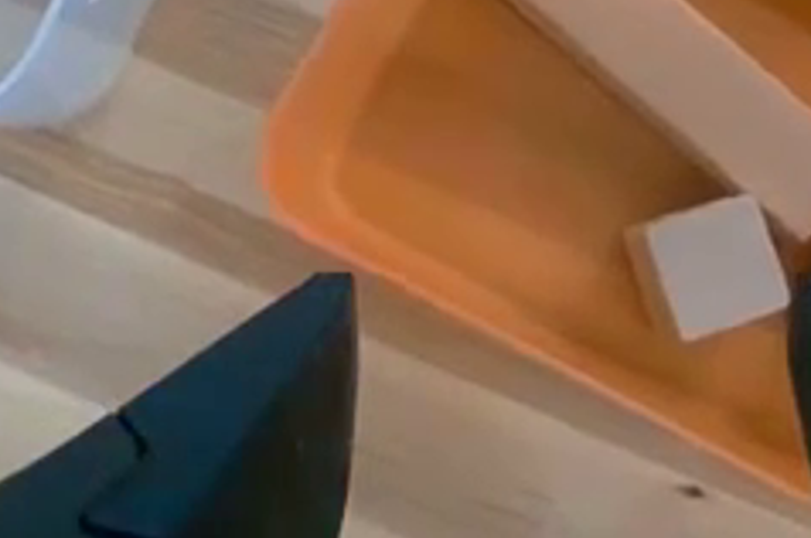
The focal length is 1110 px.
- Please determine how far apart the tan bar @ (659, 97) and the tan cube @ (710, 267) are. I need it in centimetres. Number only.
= 5
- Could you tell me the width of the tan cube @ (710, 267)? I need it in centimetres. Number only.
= 3
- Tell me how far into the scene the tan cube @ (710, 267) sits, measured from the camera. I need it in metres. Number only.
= 0.28
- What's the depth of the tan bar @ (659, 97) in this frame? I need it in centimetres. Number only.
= 30
